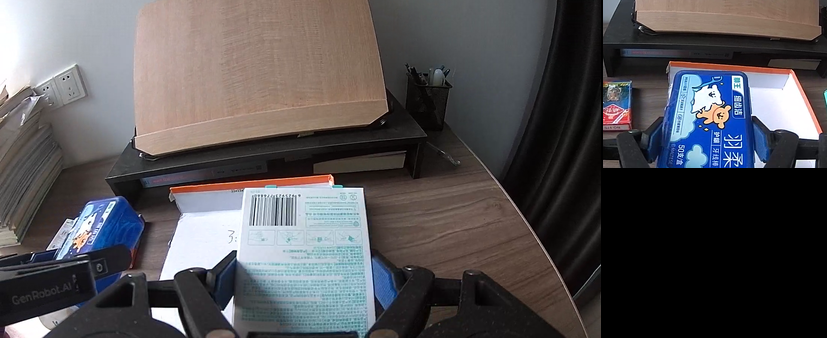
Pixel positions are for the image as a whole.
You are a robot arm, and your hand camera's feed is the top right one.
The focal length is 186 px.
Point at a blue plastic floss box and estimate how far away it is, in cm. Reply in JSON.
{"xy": [709, 125], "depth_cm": 10.7}
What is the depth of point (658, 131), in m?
0.10
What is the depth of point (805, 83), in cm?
35.9
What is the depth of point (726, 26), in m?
0.31
